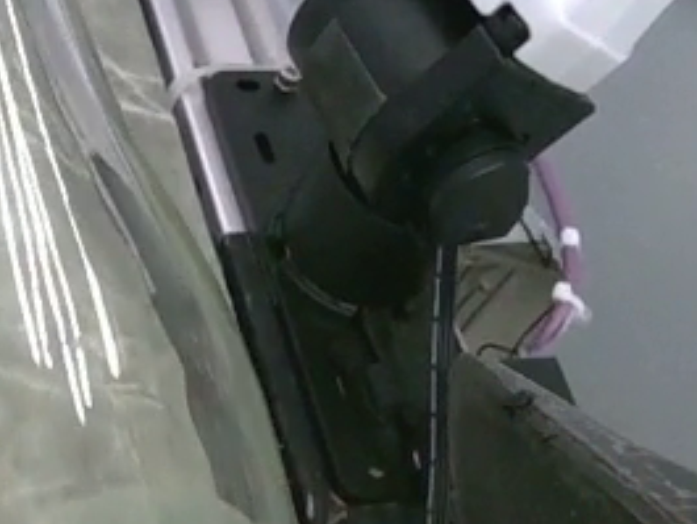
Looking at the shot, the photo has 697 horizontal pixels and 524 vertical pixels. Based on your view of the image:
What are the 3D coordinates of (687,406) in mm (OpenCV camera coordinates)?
(136, 59, 493)

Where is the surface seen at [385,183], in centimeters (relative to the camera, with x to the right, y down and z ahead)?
(1.0, -2.4, 35.7)

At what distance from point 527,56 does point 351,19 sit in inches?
2.21

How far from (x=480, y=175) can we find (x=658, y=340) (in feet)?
0.624

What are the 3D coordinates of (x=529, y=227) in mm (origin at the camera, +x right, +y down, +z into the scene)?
(76, -15, 514)

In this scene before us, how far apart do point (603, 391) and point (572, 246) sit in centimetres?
6.6

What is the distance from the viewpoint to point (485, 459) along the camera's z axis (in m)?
0.138

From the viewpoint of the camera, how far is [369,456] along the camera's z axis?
413mm

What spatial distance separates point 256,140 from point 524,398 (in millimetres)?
368

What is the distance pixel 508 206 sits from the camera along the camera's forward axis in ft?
1.214

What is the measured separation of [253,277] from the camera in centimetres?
44.5

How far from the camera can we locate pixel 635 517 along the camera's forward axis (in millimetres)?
97

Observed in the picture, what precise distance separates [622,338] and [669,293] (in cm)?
4.1

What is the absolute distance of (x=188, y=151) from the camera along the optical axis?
1.563 feet

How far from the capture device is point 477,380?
0.466 ft

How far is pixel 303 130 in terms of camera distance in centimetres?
49.5

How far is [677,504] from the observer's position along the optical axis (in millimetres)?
100
